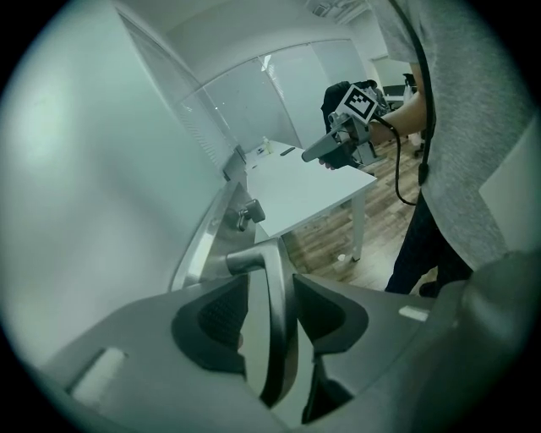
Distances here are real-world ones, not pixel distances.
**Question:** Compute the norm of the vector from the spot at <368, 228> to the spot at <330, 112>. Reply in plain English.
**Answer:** Somewhere around 129.3 cm.

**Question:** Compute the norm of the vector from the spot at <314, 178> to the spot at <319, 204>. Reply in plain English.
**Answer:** Somewhere around 21.1 cm.

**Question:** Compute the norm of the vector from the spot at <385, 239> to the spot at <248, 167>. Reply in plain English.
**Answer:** Somewhere around 154.5 cm.

